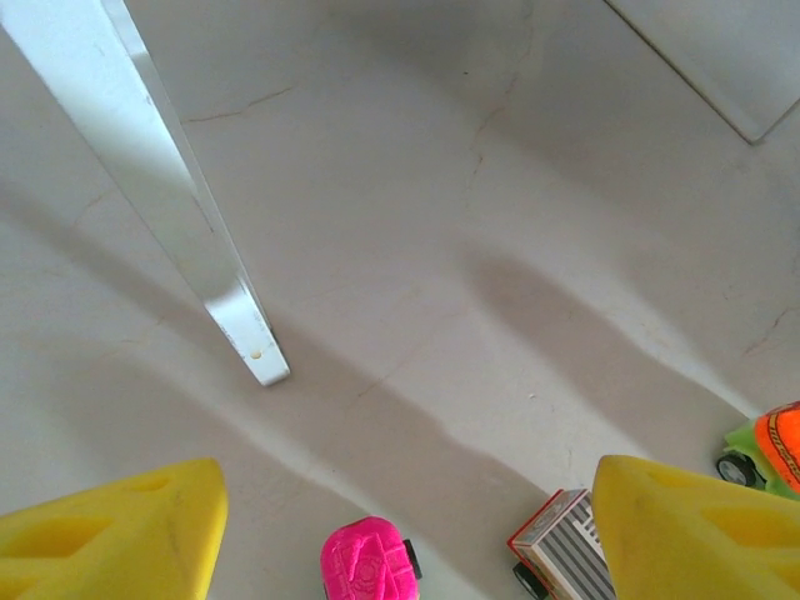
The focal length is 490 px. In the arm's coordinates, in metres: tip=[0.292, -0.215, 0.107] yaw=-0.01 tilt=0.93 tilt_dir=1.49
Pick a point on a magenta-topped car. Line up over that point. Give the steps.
Magenta-topped car: pixel (368, 565)
Spot straight below the gripper: (384, 516)
Error right in the image ≈ -0.006 m
Error up in the image ≈ -0.015 m
Image right, in the arm's axes = (cos(yaw), sin(yaw)) = (cos(-0.01), sin(-0.01)) = (1.000, -0.010)
Image up, in the arm's axes = (-sin(yaw), cos(yaw)) = (0.010, 1.000)
Move = error right × image right + error up × image up = -0.006 × (1.000, -0.010) + (-0.015) × (0.010, 1.000) = (-0.006, -0.015) m
New position = tip + move = (0.292, -0.215) + (-0.006, -0.015) = (0.286, -0.230) m
Distance to move = √((-0.006)² + (-0.015)²) = 0.016 m
Lined up before moving (within 0.02 m)? 0.016 < 0.02, so yes
